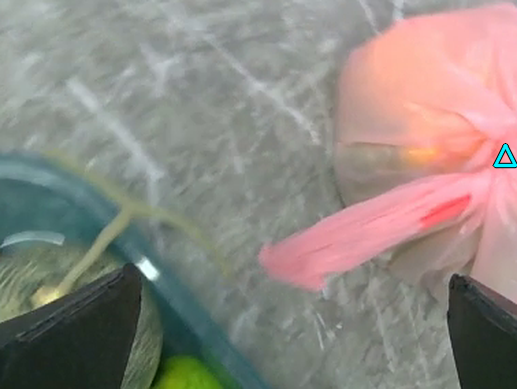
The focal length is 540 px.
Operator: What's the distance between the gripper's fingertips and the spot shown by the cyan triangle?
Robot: 244 mm
